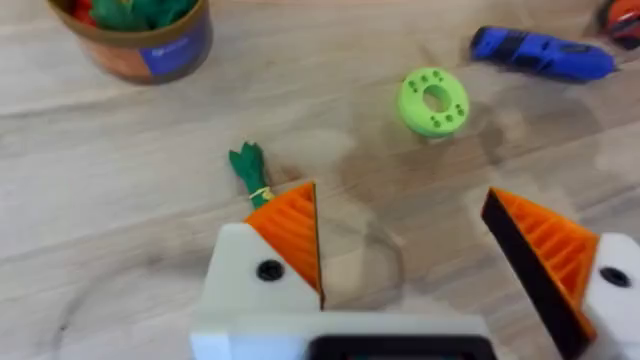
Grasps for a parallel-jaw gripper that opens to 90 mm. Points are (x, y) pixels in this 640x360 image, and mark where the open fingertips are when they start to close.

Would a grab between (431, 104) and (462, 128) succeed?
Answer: Yes

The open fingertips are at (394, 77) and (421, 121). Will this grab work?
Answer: No

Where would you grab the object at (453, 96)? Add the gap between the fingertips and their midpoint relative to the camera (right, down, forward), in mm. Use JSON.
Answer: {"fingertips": [[430, 107], [458, 137]], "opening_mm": 51, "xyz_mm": [159, -77, 455]}

